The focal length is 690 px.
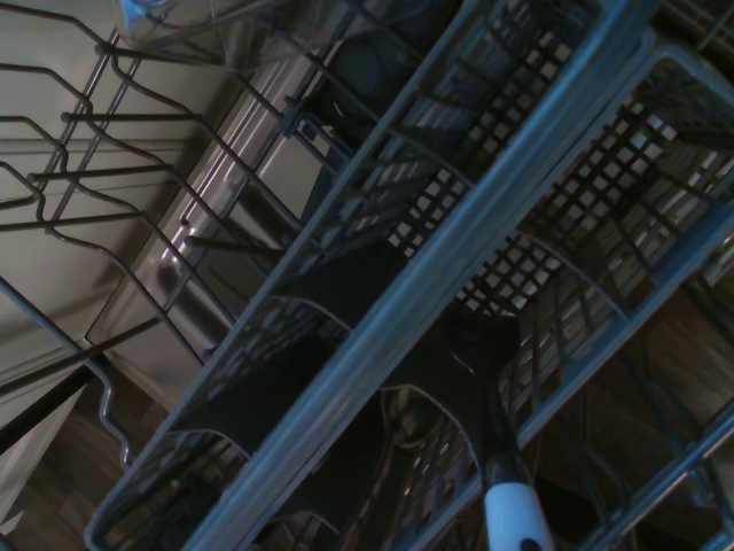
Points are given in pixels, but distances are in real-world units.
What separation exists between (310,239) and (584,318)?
4.01 inches

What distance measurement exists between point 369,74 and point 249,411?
165 mm

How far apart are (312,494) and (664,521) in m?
0.92

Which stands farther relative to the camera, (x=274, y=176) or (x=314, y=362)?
(x=274, y=176)

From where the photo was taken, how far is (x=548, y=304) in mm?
298

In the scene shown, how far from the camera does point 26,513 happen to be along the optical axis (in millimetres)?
1320

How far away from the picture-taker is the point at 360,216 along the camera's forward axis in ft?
0.87

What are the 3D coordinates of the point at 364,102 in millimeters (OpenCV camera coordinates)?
(-6, -84, 326)

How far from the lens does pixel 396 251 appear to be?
31.9 centimetres

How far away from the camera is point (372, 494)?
273mm

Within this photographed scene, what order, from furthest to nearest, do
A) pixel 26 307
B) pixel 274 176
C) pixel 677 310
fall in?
1. pixel 677 310
2. pixel 274 176
3. pixel 26 307

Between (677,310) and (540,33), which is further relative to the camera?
(677,310)

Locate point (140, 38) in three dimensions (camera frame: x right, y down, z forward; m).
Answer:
(-0.090, -0.092, 0.265)

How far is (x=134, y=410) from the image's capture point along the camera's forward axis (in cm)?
120.3

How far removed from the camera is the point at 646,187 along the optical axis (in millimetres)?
297

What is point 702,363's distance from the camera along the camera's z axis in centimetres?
94.1

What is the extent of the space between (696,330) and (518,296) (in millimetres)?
719

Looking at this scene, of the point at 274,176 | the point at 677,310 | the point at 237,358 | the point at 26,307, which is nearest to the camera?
the point at 237,358

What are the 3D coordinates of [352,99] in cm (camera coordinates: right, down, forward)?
(-1.2, -8.5, 32.4)

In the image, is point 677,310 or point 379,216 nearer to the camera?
point 379,216

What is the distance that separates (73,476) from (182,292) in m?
0.68

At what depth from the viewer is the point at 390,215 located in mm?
308

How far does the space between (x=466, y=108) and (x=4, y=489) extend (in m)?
1.22
